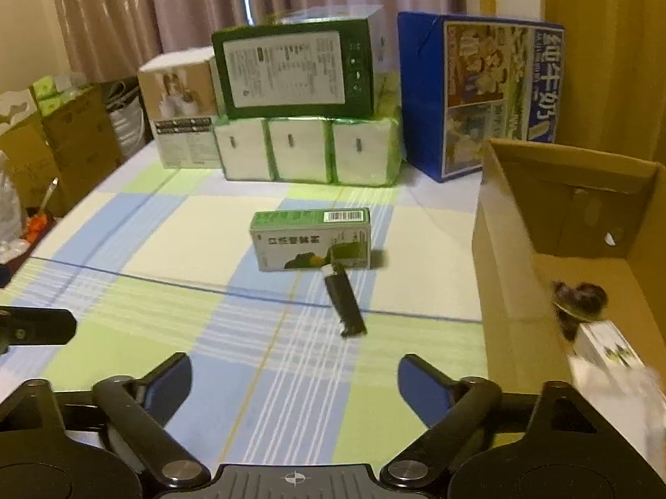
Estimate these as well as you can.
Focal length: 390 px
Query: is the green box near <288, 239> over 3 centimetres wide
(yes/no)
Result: yes
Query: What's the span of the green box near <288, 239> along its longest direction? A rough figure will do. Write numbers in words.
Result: twelve centimetres
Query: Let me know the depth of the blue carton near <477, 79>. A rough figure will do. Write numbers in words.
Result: forty-two centimetres
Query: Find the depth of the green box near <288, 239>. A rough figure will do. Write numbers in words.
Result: thirty-eight centimetres
